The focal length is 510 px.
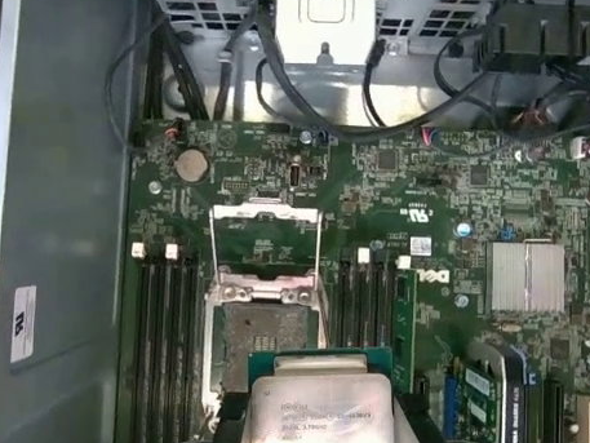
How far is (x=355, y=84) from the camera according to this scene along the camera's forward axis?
13.42 inches

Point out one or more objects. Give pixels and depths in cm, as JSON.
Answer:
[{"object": "cover", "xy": [267, 236], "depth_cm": 32.2}, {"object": "socket", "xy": [265, 339], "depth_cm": 31.6}, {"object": "chip", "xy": [316, 428], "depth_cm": 15.3}]

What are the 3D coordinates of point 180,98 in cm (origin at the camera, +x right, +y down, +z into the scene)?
(-7.8, -8.3, 34.5)

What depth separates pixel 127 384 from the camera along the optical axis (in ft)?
1.039

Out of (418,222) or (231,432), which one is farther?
(418,222)

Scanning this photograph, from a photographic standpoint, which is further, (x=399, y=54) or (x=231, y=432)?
(x=399, y=54)

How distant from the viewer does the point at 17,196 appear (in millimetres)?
196

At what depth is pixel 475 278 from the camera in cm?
31.8

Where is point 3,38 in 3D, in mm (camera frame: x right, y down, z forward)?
(-103, -65, 178)

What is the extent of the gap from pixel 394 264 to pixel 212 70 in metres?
0.177

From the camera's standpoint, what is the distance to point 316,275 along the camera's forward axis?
0.311m

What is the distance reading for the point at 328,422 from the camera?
153mm

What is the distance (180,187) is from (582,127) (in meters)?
0.242

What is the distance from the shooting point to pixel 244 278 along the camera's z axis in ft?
1.013

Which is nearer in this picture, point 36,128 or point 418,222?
point 36,128

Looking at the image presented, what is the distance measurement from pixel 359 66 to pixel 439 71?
0.087 meters

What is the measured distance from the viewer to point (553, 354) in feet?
1.031

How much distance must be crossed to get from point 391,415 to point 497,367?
0.125 meters
